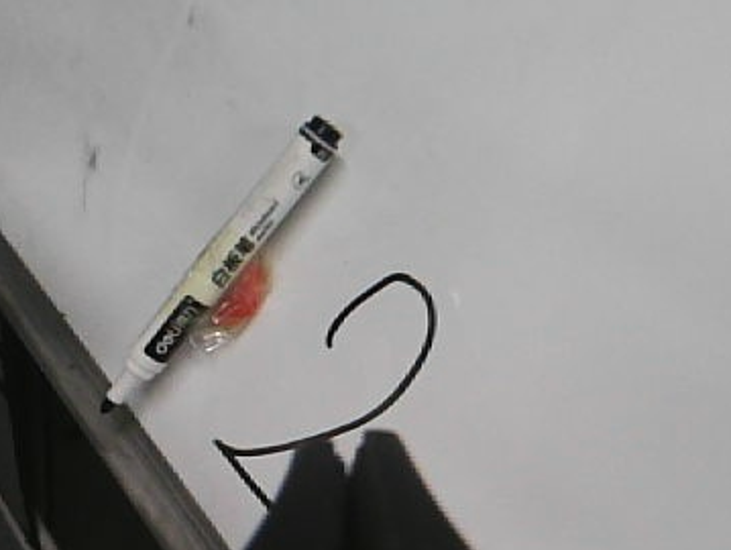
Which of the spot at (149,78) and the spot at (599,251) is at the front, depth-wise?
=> the spot at (599,251)
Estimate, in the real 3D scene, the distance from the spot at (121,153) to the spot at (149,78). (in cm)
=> 3.5 cm
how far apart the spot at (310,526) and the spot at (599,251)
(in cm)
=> 23.4 cm
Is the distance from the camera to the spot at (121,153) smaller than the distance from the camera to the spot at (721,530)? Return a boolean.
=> false
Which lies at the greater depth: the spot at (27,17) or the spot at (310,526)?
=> the spot at (27,17)
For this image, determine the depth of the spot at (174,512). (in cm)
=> 37.0 cm
